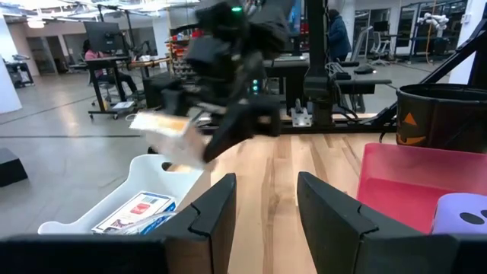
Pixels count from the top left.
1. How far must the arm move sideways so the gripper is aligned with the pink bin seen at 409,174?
I'd say 11 inches to the right.
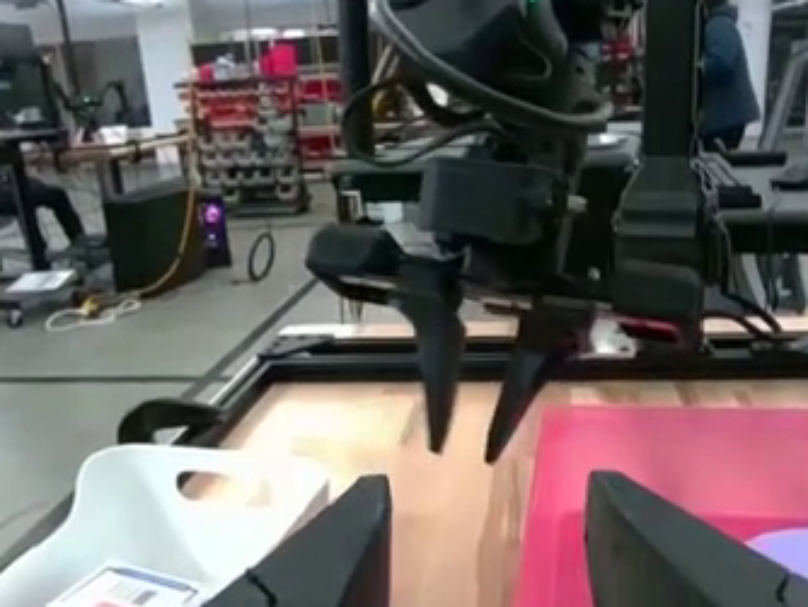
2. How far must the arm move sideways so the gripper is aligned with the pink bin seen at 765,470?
I'd say 7 inches to the right.
